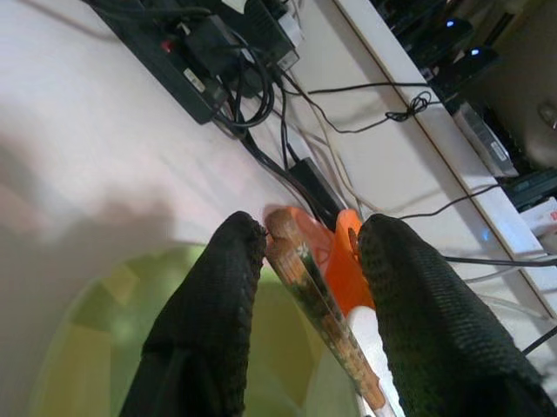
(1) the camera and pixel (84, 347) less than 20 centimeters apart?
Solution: yes
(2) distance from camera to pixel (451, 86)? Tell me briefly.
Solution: I'd say 55.0 centimeters.
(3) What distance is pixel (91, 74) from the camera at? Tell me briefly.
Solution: I'd say 24.2 centimeters.
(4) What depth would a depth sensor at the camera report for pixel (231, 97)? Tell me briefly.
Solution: Pixel (231, 97) sits about 45.1 centimeters away.
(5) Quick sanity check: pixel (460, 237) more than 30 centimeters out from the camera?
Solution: yes
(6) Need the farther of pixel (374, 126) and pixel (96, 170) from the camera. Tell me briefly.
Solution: pixel (374, 126)
